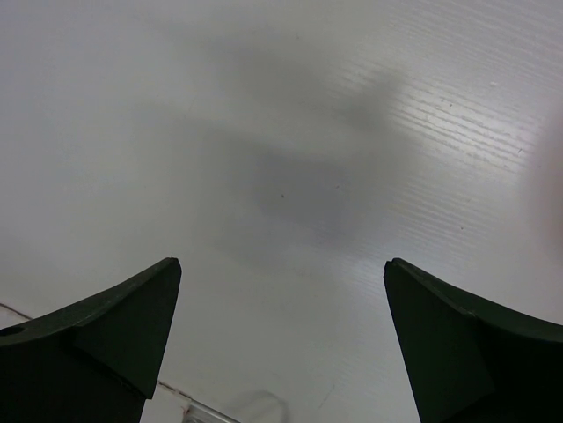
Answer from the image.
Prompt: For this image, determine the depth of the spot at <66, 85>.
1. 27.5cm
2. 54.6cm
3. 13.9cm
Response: 1

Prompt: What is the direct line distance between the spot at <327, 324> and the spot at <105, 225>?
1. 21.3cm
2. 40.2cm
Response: 1

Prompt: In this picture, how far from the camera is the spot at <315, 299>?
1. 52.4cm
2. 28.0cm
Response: 2

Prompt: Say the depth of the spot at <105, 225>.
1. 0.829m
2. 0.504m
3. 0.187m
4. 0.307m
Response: 4

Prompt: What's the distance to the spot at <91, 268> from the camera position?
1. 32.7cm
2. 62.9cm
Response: 1

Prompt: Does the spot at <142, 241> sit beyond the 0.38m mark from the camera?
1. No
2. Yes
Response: 1

